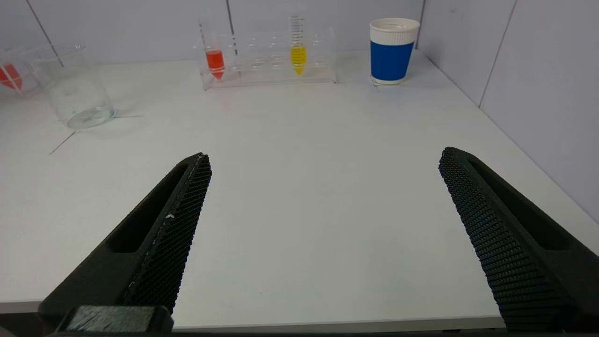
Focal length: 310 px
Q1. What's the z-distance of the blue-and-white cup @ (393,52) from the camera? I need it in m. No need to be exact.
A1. 0.48

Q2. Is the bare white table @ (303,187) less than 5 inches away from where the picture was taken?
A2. No.

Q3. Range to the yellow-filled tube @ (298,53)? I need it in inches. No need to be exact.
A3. 20

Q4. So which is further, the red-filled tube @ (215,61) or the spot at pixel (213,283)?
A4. red-filled tube @ (215,61)

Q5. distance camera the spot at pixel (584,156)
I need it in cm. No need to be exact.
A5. 28

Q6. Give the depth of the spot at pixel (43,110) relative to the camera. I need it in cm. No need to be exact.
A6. 51

